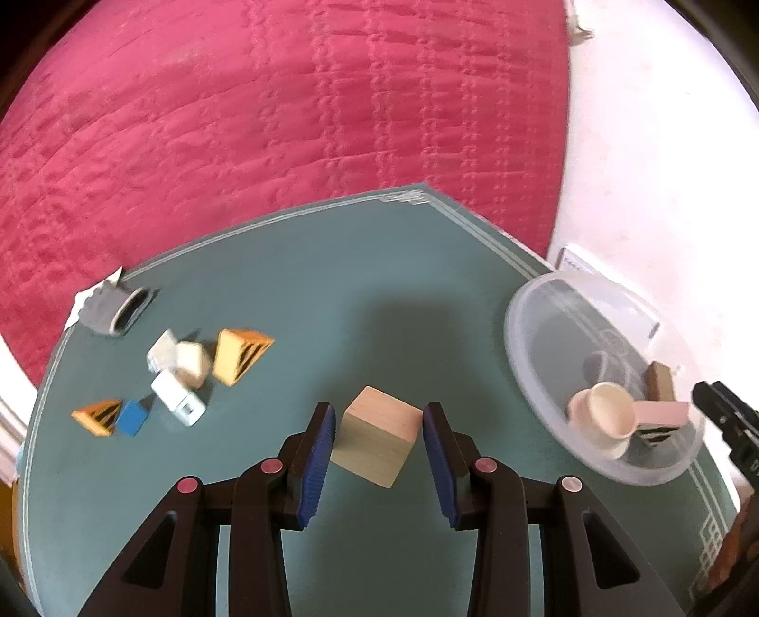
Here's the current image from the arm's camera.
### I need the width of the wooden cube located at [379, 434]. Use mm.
30 mm

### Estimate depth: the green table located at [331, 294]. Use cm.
30.1 cm

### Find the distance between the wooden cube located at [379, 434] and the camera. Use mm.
108 mm

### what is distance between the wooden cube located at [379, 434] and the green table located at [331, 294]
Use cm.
21.5 cm

